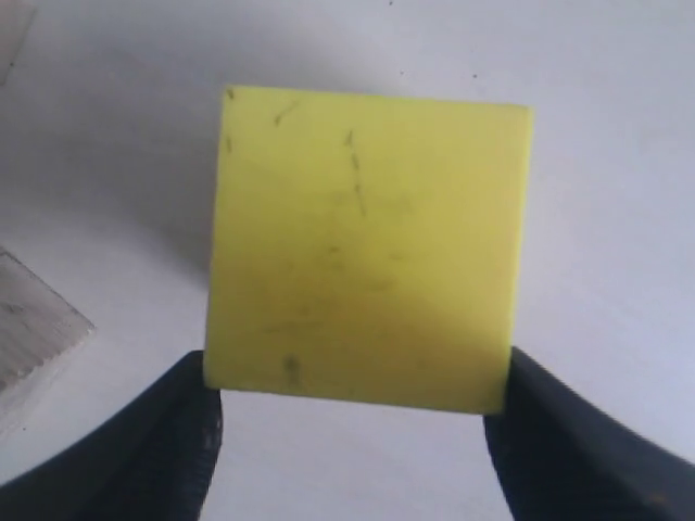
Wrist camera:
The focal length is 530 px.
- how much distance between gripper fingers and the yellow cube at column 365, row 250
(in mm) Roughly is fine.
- 41 mm
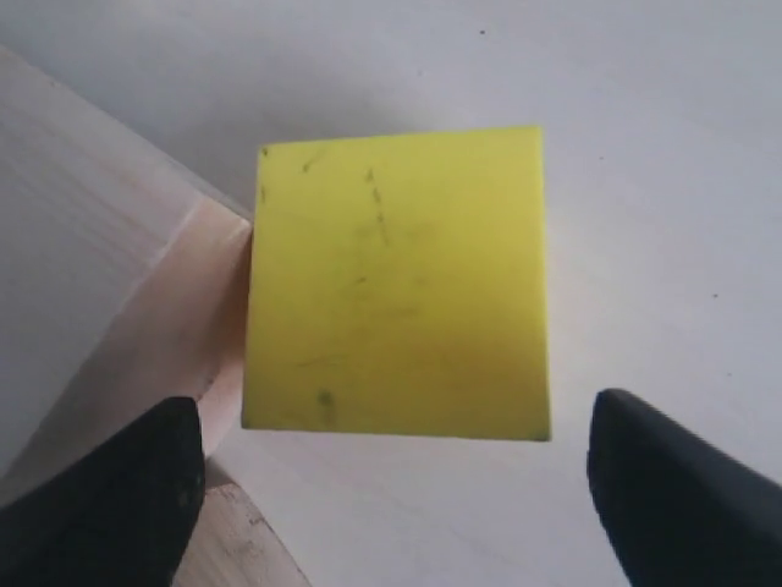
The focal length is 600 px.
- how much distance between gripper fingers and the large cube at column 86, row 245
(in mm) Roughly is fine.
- 70 mm
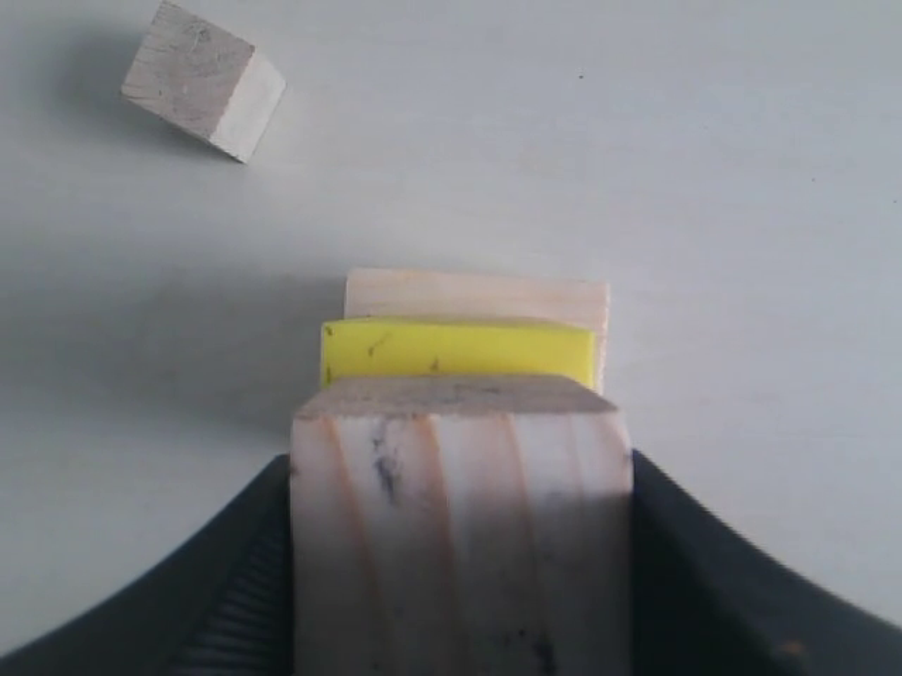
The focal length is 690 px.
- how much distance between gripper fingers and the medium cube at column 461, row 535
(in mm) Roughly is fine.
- 22 mm
